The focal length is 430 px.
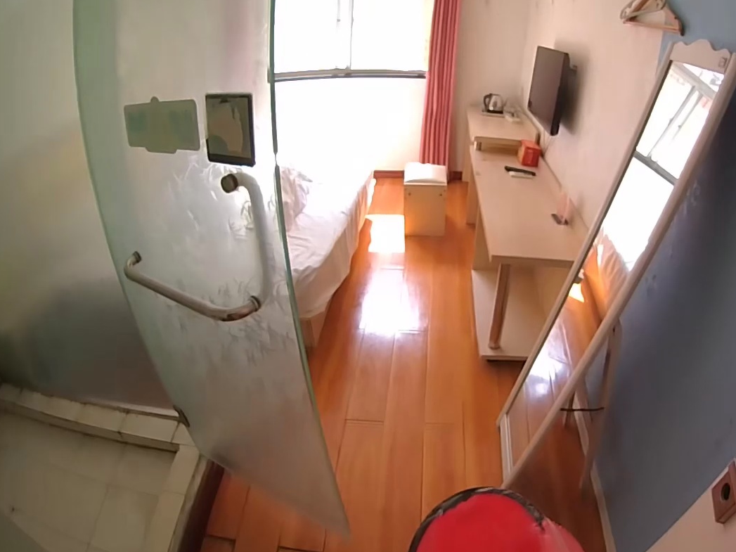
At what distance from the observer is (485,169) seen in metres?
2.315

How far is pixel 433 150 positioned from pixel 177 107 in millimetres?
2799

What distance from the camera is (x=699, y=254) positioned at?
79.9 centimetres

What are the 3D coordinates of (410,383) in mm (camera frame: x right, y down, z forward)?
(176, 464, 1830)

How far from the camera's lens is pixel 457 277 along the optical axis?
97.60 inches

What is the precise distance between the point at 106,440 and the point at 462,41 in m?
3.366

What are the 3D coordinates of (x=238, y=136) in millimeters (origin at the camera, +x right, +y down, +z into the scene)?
(-194, -200, 586)

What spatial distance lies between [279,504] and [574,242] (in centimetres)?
156.3

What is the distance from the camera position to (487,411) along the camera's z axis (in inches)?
63.99

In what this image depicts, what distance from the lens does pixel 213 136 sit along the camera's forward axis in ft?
2.051

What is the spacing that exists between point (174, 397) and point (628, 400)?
4.771ft

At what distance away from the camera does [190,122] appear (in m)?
0.631

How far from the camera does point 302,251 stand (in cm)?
193.1

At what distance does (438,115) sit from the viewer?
314.0 centimetres

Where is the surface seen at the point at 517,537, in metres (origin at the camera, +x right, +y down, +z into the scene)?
(0.198, 0.378, 0.512)

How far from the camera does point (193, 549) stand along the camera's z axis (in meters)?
1.166

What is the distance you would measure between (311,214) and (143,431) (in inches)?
51.07
